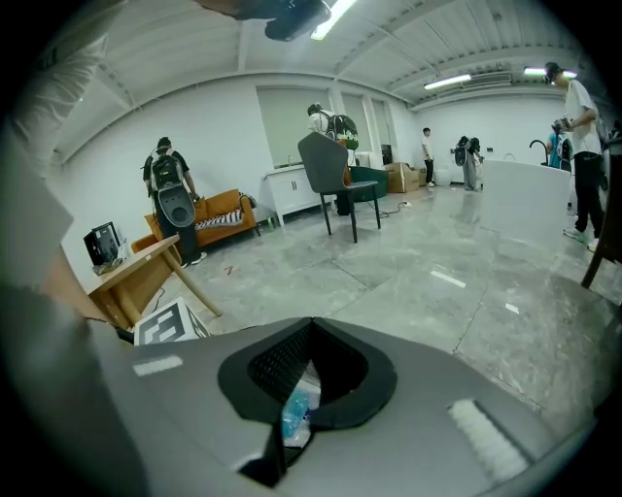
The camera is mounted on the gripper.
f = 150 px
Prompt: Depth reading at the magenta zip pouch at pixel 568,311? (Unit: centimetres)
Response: I'd need a view that shows the magenta zip pouch, and this one doesn't.

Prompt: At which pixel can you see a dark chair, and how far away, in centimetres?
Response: 335,180, 90.3cm

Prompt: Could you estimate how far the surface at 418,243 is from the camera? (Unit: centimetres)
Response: About 87.9cm

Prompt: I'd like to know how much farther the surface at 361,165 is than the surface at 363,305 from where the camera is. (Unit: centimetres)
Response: About 258.5cm

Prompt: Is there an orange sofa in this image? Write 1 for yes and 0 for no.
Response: 1

